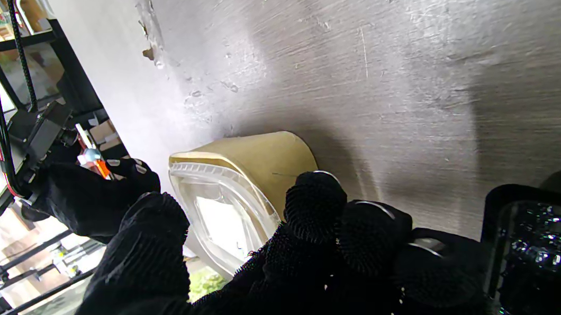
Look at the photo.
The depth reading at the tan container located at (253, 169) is 17.8 centimetres.
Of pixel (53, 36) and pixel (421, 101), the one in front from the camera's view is pixel (421, 101).
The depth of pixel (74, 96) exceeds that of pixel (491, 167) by 143.9 centimetres.
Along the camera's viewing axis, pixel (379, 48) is 13.8 centimetres out.
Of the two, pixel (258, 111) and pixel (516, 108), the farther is pixel (258, 111).
